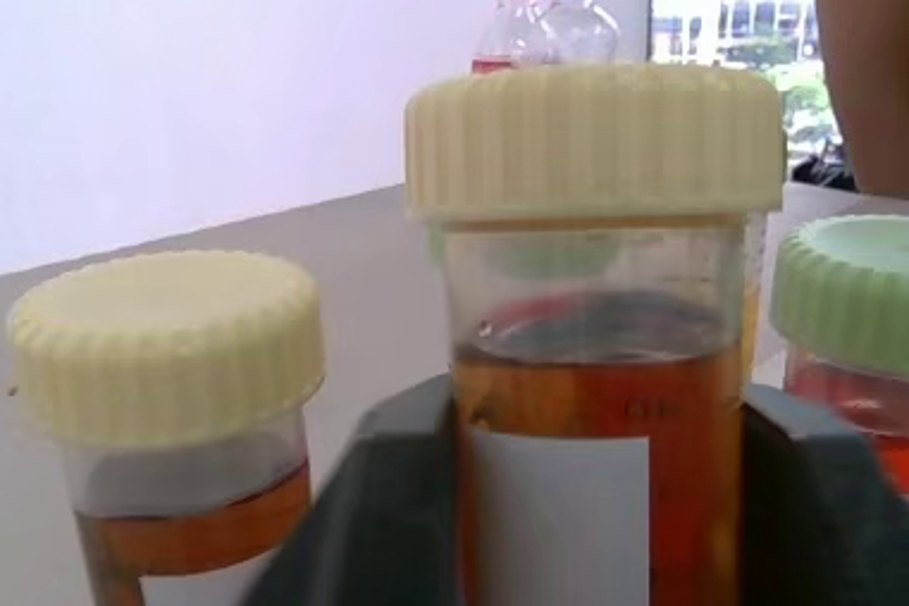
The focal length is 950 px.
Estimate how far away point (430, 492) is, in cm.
8.2
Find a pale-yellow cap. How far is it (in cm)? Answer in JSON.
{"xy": [180, 347], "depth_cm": 9.9}
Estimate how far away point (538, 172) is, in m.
0.078
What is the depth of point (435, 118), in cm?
8.4
